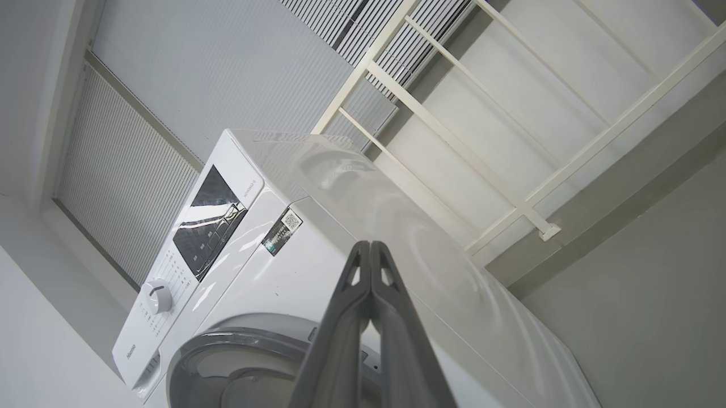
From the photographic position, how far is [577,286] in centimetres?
79.5

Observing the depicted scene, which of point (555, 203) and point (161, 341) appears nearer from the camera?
point (161, 341)

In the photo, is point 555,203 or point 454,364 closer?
point 454,364

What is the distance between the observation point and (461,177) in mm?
1044

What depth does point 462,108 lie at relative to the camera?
98.2cm

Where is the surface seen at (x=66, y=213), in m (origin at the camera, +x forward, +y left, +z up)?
(2.239, 2.498, -0.109)

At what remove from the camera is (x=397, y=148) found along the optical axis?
1.062 m

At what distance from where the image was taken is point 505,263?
3.381 ft

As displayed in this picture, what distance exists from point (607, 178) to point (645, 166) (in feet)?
0.376

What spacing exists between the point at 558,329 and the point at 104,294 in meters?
2.719

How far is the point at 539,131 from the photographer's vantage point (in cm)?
93.0

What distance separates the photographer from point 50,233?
81.45 inches

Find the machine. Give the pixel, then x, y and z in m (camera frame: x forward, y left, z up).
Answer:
(318, 237), at (0.313, 0.049, -0.041)

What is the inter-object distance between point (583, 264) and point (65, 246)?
10.587ft

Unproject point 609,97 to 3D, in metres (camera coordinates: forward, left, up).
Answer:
(0.837, -0.771, 0.324)

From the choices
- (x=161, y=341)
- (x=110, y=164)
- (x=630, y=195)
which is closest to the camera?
(x=161, y=341)

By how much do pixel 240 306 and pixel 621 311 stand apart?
834 mm

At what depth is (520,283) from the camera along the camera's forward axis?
0.915 m
